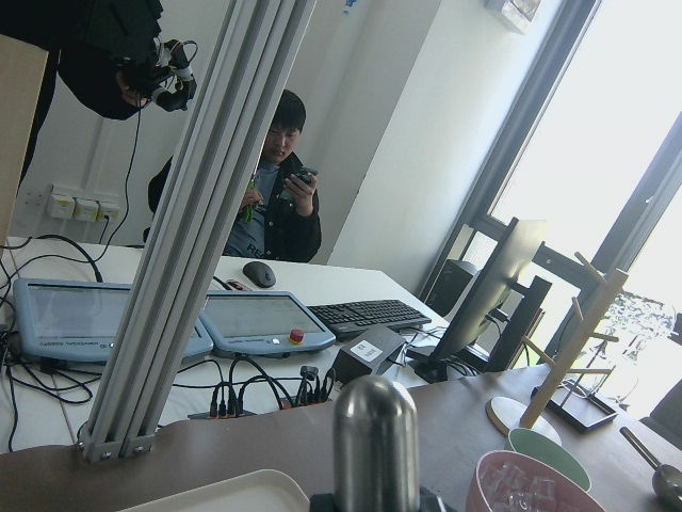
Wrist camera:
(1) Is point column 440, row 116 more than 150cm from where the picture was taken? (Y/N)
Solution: Y
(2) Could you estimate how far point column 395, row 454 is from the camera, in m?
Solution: 0.133m
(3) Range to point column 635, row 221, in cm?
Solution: 249.4cm
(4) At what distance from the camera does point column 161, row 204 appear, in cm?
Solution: 43.0cm
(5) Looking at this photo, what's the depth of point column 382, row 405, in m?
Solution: 0.136m
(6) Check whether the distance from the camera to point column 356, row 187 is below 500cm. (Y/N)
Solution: Y
